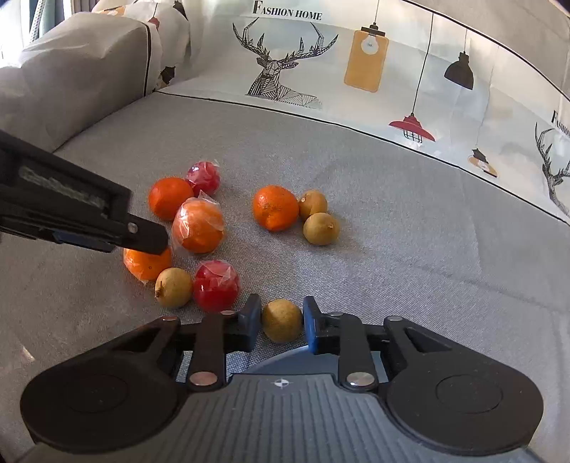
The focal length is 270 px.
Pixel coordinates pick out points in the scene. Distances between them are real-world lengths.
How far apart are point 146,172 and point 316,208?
0.180 m

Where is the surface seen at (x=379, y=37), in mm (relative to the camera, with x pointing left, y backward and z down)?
(-164, -335, -340)

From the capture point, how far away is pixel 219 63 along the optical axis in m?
0.421

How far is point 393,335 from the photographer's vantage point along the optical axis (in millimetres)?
77

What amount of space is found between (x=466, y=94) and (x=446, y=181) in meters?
0.212

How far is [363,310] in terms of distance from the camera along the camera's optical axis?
18.2 cm

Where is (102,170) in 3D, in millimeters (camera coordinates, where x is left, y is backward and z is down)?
(203, -244, -77)

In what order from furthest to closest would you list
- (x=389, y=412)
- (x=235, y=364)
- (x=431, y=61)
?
(x=431, y=61) > (x=235, y=364) > (x=389, y=412)

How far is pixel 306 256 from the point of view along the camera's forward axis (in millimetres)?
208

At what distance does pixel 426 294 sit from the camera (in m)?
0.193

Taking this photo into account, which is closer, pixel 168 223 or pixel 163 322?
pixel 163 322

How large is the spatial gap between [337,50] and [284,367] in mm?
472

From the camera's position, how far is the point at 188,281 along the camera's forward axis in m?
0.164

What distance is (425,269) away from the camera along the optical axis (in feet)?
0.687

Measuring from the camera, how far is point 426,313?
0.182 m

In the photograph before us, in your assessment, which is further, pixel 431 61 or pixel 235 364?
pixel 431 61

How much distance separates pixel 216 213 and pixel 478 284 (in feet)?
0.796

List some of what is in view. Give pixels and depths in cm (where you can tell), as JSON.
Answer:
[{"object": "grey cushion", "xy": [78, 78]}, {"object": "printed backrest", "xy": [321, 64], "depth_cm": 39.0}, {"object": "small brown fruit", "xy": [282, 320], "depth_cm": 13.1}]
